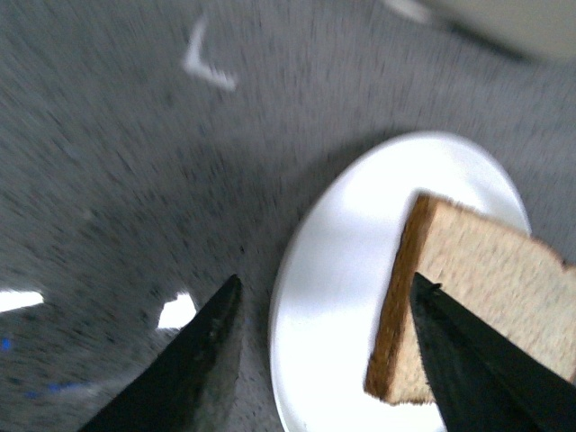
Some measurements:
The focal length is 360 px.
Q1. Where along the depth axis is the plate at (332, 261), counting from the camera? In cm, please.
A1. 16.5

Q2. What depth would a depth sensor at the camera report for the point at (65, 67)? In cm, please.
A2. 12.2

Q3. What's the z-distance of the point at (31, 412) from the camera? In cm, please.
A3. 11.8

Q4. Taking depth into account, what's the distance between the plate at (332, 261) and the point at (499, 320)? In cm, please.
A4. 10.8

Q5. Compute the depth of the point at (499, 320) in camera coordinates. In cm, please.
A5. 19.8

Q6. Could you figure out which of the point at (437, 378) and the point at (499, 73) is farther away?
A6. point at (499, 73)

